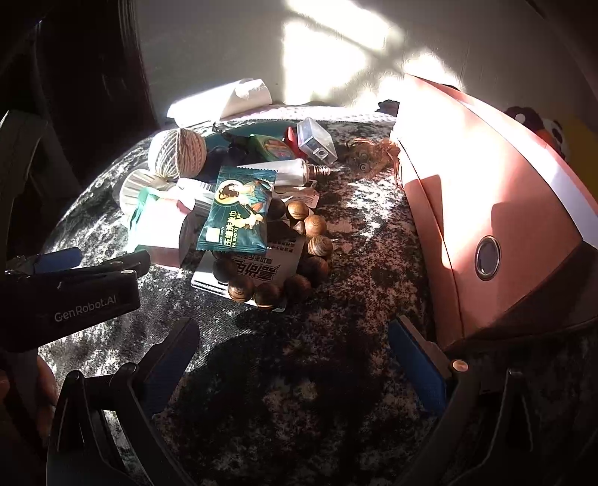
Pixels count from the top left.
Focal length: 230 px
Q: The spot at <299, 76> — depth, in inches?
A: 19.2 inches.
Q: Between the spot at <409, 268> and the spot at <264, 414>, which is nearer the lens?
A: The spot at <264, 414>.
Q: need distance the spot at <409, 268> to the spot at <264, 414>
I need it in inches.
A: 6.2 inches.
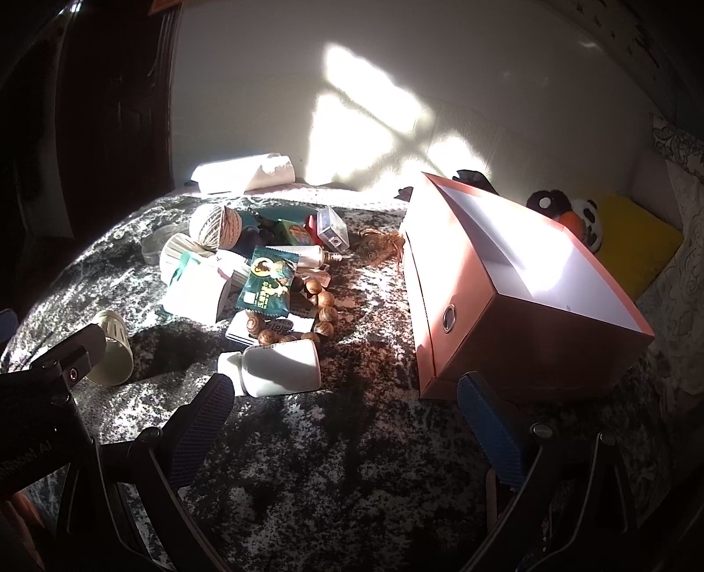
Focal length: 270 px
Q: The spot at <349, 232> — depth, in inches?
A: 17.7 inches.
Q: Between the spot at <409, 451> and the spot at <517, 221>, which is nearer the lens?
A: The spot at <409, 451>.
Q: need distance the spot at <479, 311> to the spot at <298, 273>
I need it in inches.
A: 8.9 inches.
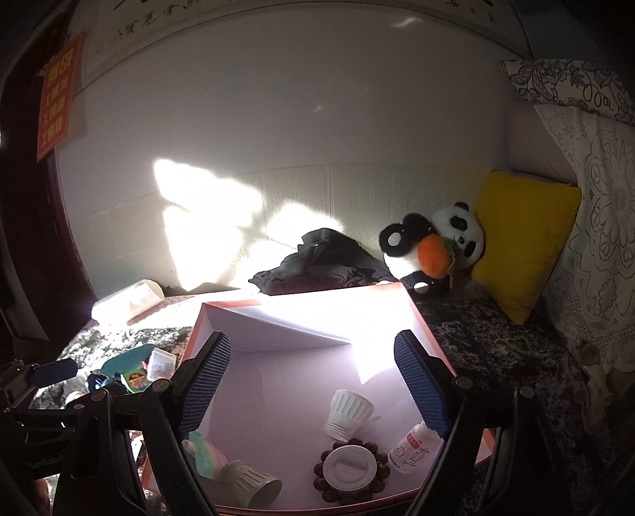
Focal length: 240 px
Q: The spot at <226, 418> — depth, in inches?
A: 11.9 inches.
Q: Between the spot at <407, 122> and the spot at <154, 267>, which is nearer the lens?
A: The spot at <407, 122>.
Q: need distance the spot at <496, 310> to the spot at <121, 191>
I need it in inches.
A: 43.8 inches.
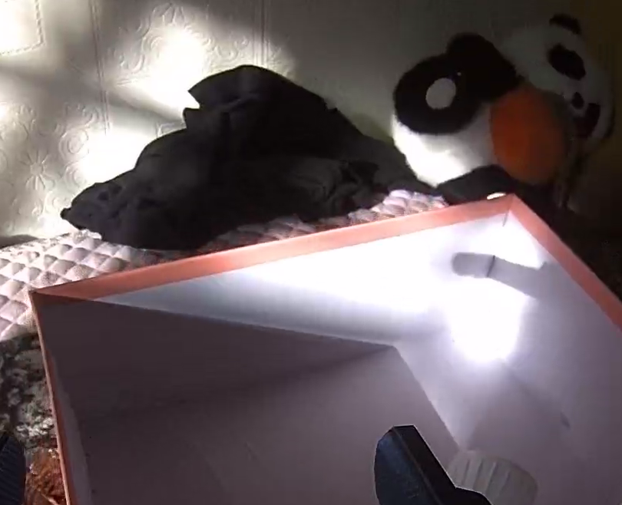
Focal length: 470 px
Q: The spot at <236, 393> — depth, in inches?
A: 14.6 inches.
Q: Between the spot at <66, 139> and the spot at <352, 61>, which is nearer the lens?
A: The spot at <66, 139>.
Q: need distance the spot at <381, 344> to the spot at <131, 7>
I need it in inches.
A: 15.8 inches.
